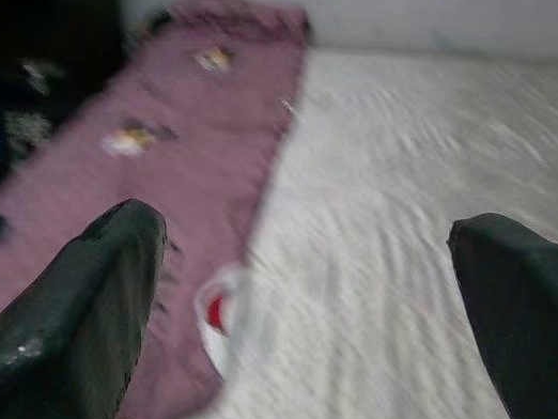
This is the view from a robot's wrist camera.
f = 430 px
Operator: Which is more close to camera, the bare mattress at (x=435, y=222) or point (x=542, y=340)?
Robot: Point (x=542, y=340).
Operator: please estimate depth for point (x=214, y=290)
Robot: Roughly 0.519 m.
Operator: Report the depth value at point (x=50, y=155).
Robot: Roughly 0.783 m.
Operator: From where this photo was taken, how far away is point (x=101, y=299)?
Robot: Roughly 0.065 m.
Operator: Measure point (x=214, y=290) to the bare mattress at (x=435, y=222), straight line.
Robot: Roughly 0.368 m.
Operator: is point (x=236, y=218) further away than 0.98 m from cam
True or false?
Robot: False.
